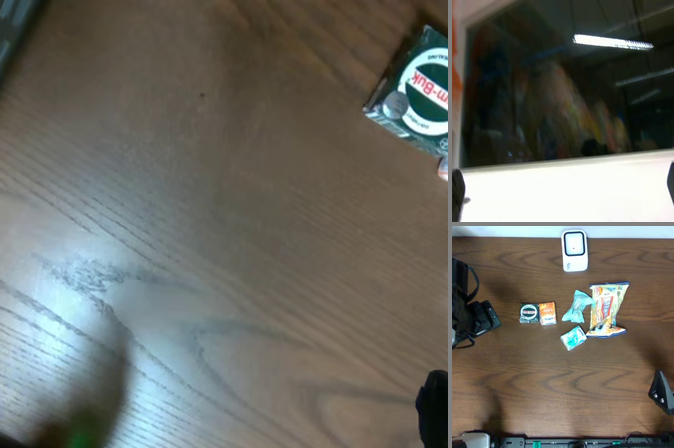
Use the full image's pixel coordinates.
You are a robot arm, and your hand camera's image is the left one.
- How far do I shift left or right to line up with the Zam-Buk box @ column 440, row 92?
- 15.9 cm right
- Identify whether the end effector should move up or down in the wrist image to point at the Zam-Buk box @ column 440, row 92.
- Up
